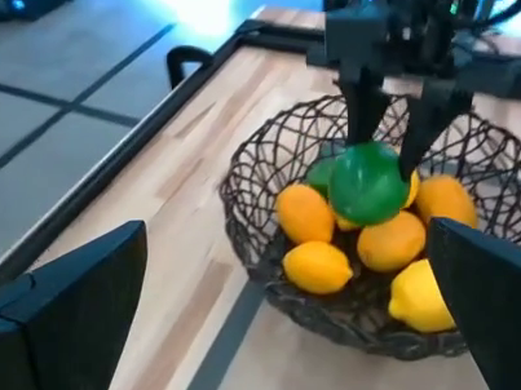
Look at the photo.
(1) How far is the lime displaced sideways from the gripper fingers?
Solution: 0.087 metres right
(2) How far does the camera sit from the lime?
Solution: 0.345 metres
